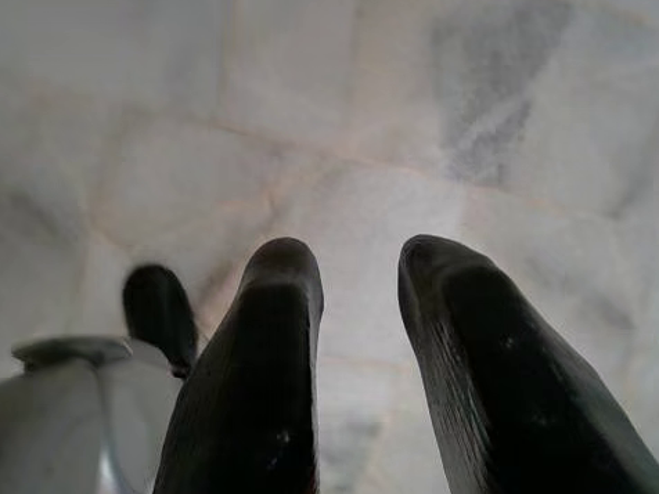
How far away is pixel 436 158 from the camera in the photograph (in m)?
0.698

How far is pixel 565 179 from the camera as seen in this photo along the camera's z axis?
727mm

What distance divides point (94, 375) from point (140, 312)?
0.360 meters

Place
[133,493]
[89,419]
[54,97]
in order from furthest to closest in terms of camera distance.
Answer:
[54,97] > [133,493] > [89,419]

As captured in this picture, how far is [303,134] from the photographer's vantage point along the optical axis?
2.197 feet

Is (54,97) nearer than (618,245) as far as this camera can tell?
Yes

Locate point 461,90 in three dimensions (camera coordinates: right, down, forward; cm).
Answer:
(16.4, -19.5, 69.8)

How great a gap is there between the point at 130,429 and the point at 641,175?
70.3cm

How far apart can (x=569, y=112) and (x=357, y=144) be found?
280 millimetres

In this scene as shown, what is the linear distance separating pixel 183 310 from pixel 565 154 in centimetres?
51.5

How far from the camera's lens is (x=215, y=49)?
647 millimetres

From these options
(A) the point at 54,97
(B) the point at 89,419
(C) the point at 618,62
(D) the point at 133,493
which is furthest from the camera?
(C) the point at 618,62

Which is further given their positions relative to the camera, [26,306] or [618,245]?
[618,245]

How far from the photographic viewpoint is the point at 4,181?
0.621 m

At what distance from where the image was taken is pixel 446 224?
0.705 metres

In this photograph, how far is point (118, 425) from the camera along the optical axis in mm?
296

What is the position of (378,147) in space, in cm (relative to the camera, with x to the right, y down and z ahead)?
(5.9, -12.2, 68.5)

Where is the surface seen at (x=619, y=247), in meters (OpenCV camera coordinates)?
(0.375, -0.001, 0.747)

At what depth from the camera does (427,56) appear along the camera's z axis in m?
0.688

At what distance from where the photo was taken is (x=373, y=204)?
0.688 metres

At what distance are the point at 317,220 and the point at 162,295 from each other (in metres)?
0.202

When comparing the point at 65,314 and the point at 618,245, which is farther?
the point at 618,245

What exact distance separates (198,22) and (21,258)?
0.344 metres
